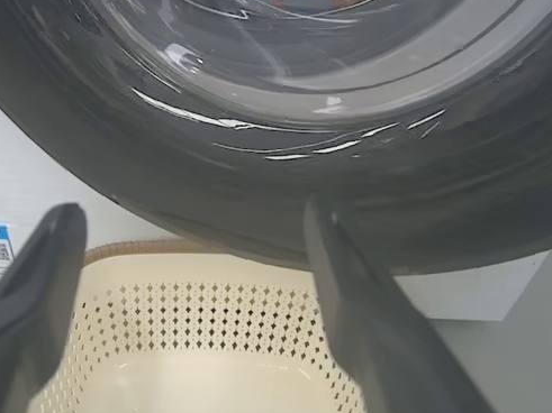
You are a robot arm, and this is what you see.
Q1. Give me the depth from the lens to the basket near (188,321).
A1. ~53.6cm

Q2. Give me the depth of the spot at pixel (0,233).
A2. ~47.7cm

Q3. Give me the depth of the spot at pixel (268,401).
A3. ~54.4cm

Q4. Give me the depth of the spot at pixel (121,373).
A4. ~53.4cm

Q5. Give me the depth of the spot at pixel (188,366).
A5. ~55.2cm

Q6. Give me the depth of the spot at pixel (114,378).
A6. ~53.0cm

